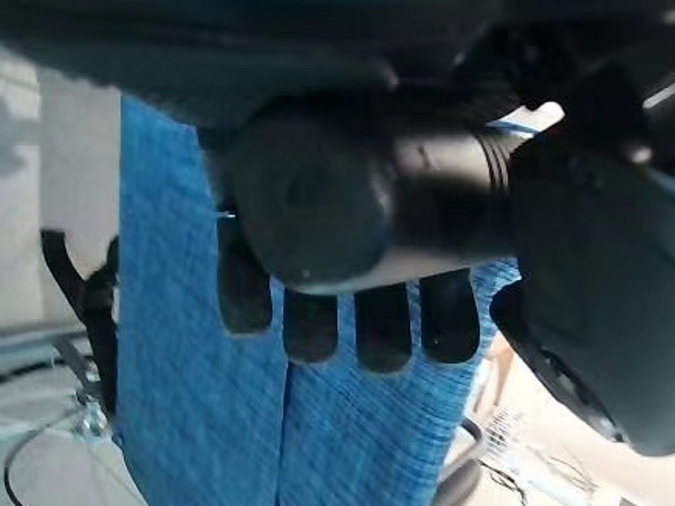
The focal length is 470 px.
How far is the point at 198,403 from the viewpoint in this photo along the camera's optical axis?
0.30 meters

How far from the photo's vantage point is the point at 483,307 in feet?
0.53

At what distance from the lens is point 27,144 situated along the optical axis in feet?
2.40

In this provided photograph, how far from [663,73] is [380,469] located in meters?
0.19

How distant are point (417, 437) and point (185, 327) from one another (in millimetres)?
182

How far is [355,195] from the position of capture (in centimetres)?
6.4

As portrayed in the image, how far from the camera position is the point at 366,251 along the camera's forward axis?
0.07 meters

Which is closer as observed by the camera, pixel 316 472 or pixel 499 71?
pixel 499 71

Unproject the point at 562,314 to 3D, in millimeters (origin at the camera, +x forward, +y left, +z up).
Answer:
(68, -34, -9)

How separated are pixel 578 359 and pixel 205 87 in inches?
2.65

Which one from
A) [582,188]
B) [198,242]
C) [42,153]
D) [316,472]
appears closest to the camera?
[582,188]

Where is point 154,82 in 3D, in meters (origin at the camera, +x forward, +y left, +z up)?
(0.064, 0.024, 0.022)

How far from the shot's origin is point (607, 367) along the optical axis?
2.55 inches

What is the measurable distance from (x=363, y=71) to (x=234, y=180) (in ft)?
0.10

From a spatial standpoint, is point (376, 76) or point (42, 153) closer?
point (376, 76)

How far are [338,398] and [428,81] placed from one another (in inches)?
6.83

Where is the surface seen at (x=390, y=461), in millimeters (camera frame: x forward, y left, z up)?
(193, -23, -89)

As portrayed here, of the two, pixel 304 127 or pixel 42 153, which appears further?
pixel 42 153

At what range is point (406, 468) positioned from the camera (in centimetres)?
18.7

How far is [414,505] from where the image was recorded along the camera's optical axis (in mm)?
184

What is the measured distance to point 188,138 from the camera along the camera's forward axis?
1.048 ft

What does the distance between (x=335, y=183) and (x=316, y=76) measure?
14 mm

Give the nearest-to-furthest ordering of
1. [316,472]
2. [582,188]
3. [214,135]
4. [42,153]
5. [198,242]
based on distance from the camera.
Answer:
[582,188] < [214,135] < [316,472] < [198,242] < [42,153]
